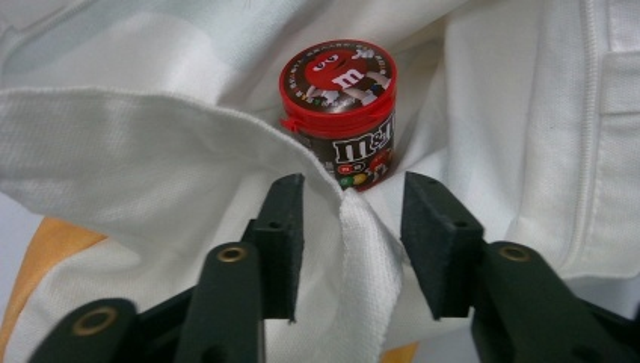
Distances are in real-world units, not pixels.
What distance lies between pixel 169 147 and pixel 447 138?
159 millimetres

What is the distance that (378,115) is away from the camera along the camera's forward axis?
6.61 inches

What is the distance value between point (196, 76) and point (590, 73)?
0.18 m

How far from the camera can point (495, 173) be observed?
0.570 ft

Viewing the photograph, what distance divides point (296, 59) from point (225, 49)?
0.04 metres

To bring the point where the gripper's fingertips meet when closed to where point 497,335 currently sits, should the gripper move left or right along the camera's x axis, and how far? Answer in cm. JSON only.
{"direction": "right", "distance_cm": 2.0}

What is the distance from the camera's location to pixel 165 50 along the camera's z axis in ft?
0.59

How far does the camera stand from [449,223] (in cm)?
7.3

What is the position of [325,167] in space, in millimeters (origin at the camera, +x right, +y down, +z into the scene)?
(3, -9, 198)

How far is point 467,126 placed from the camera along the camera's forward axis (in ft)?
0.63

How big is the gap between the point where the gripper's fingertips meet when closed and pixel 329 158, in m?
0.08

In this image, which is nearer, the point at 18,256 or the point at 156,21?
the point at 156,21

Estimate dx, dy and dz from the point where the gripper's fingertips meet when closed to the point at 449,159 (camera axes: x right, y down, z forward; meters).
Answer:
(0.064, -0.020, 0.074)

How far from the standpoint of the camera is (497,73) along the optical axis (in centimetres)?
20.8

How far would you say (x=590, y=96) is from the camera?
135mm

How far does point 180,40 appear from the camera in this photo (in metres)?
0.18

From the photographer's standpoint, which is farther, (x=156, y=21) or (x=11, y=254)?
(x=11, y=254)

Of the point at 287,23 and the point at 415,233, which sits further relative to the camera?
the point at 287,23

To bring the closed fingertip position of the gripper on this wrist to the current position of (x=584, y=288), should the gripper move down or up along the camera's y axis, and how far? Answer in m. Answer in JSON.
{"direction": "down", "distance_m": 0.047}

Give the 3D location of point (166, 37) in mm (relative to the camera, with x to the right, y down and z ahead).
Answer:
(-85, -80, 180)

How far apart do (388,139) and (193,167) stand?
12.8 cm

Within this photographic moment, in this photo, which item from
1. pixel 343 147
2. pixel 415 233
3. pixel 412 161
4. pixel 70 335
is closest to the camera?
pixel 70 335

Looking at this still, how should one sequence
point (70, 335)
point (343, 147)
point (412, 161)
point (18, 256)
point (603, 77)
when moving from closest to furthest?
point (70, 335) < point (603, 77) < point (343, 147) < point (412, 161) < point (18, 256)

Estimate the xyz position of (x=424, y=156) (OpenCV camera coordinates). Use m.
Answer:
(0.063, -0.015, 0.199)

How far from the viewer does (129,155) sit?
86 millimetres

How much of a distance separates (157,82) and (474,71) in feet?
0.64
